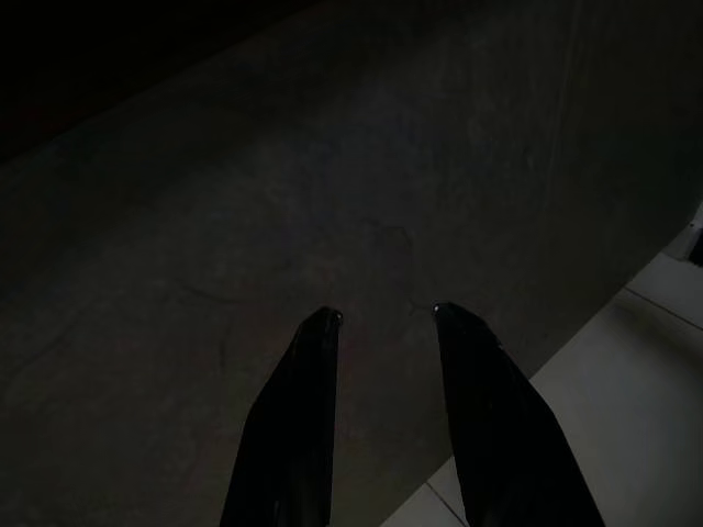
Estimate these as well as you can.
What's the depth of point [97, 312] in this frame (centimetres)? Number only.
19.4
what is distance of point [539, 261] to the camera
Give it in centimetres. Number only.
48.8
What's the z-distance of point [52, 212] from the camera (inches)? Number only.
6.4
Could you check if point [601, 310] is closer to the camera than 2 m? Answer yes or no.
Yes.
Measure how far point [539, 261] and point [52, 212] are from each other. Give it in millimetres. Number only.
455
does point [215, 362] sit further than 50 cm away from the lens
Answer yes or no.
No.
